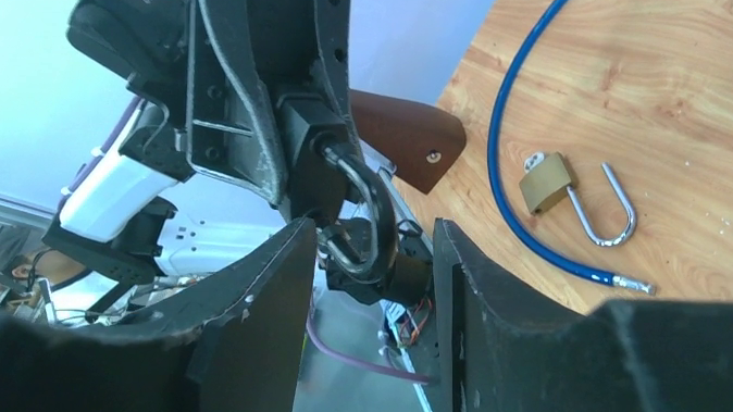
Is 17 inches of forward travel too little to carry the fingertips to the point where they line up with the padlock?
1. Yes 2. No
2. No
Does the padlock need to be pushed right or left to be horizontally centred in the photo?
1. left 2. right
1. left
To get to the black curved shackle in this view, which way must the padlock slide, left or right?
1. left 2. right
1. left
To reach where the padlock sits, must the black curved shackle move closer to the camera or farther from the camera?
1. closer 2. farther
2. farther
